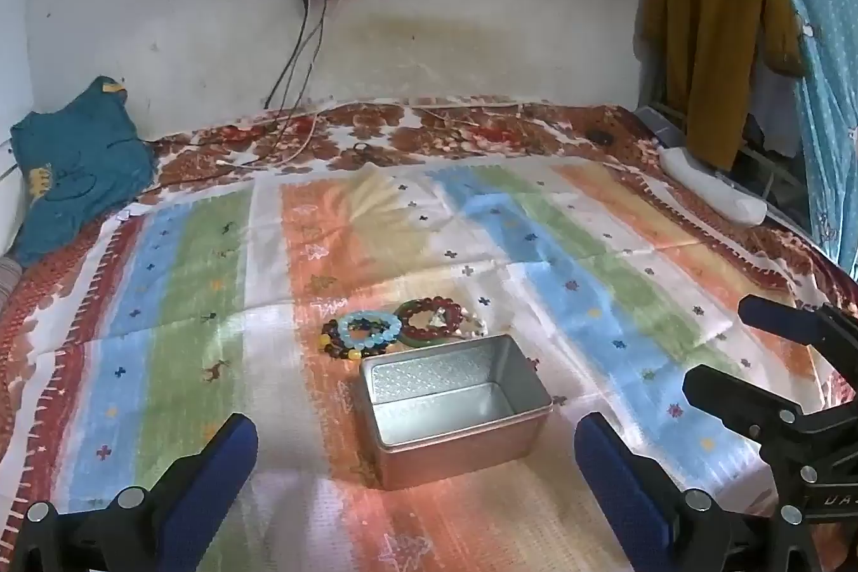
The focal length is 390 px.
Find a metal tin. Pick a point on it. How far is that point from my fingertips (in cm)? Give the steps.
Where the fingertips would meet: at (415, 411), depth ≈ 13.1 cm
Metal tin: at (446, 411), depth ≈ 36.0 cm
Forward = object depth - fingertip depth = 36.0 - 13.1 = 22.9 cm
Right of the fingertips ≈ 2.9 cm
Down from the fingertips ≈ 6.1 cm
Distance = sqrt(forward^2 + right^2 + down^2) = sqrt(22.9^2 + 2.9^2 + 6.1^2) = 23.9 cm
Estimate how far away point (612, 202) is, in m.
0.782
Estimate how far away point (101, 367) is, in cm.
35.7
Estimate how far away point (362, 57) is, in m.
0.941
